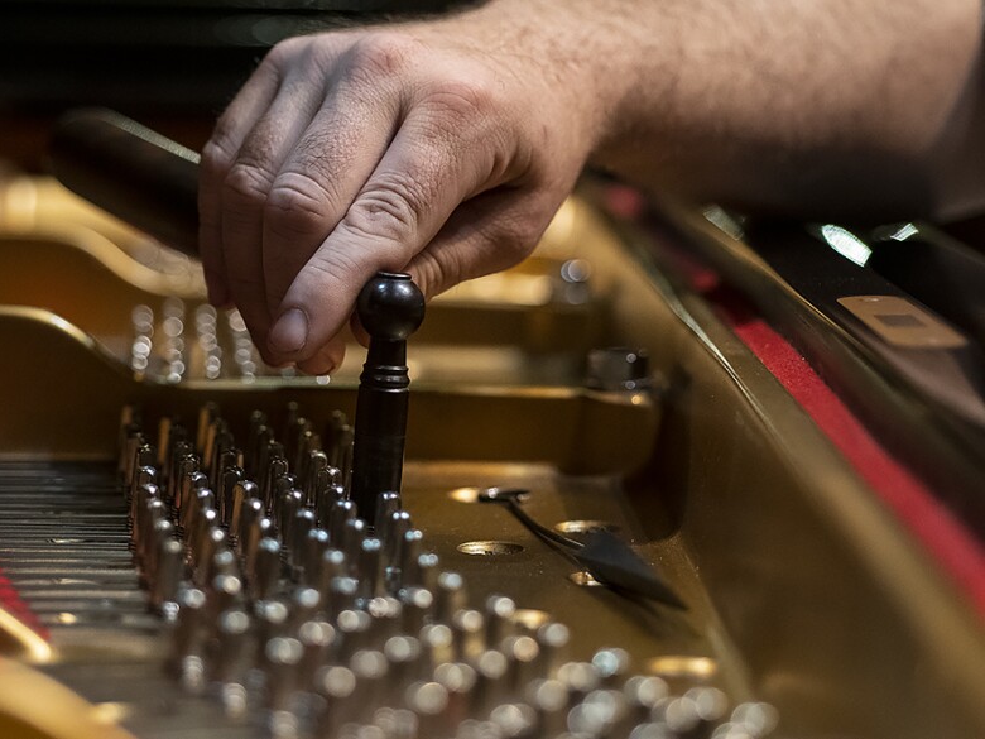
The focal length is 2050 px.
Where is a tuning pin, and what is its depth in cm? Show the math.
Location: (190, 638)
Edges: (188, 689), (191, 588)
Size in the image = √((191 - 188)² + (689 - 588)²) = 101 px
True size ≈ 2.7 cm
Depth = focal length × true size / size in the image = 2050 × 2.7 / 101 = 54.8 cm
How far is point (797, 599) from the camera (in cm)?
56.7
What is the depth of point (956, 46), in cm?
86.4
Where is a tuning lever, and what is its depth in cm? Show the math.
Location: (384, 385)
Edges: (371, 519), (394, 274)
Size in the image = √((394 - 371)² + (519 - 274)²) = 246 px
True size ≈ 7.8 cm
Depth = focal length × true size / size in the image = 2050 × 7.8 / 246 = 65.0 cm
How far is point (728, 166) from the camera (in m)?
0.86
